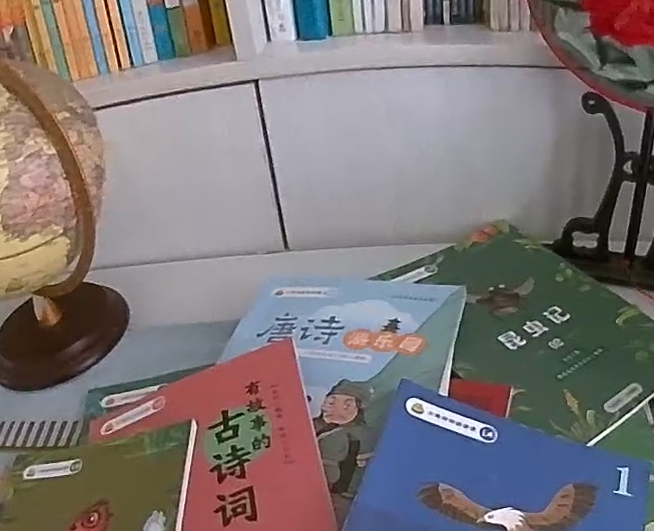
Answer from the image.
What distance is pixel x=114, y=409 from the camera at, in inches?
17.5

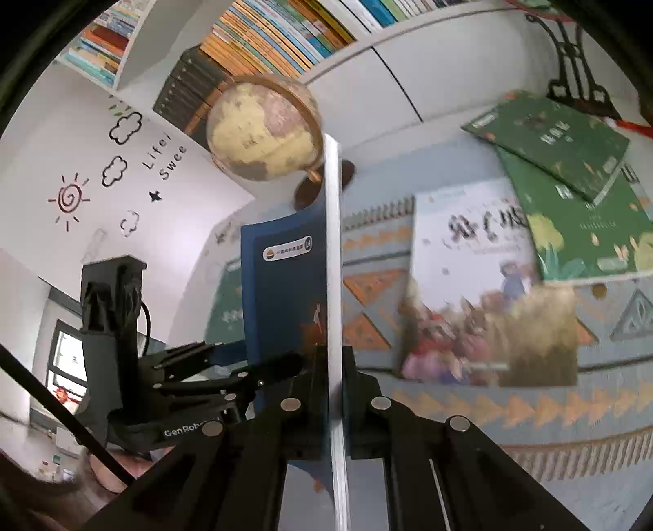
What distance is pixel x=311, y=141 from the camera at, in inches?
12.8

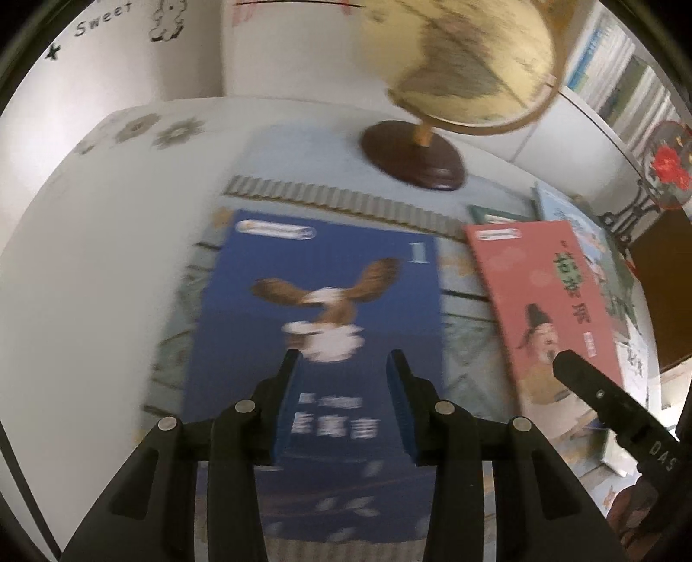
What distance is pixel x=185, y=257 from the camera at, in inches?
7.2

